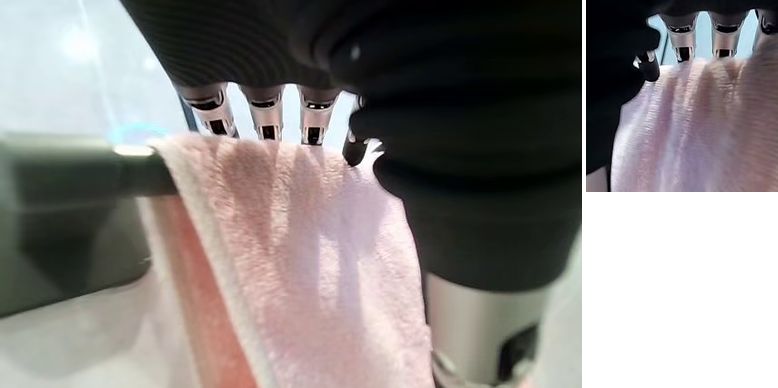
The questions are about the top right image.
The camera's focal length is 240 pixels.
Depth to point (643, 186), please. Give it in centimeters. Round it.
approx. 14 cm

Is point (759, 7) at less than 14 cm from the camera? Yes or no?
yes

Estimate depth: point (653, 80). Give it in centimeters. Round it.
approx. 15 cm

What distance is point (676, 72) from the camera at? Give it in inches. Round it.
approx. 6 in

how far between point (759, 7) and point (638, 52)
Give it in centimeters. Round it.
approx. 5 cm

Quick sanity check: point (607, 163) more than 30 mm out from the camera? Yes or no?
yes

